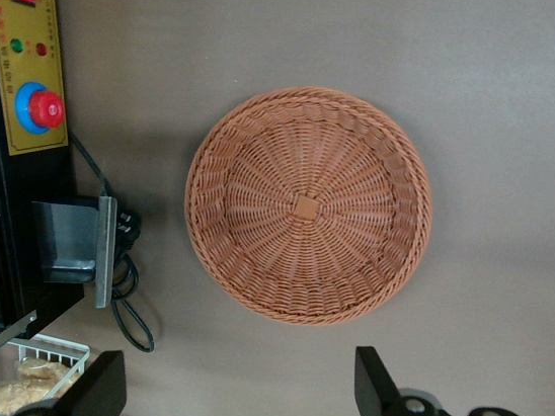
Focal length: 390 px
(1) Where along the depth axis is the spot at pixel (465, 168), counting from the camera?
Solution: approx. 47.0 cm
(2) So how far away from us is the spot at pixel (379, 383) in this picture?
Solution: approx. 11.6 cm
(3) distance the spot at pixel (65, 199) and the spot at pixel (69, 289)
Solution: approx. 14.5 cm
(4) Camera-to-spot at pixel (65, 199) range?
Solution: approx. 49.9 cm
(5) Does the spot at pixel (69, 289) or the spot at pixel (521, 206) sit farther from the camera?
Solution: the spot at pixel (69, 289)
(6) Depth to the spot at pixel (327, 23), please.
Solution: approx. 45.3 cm
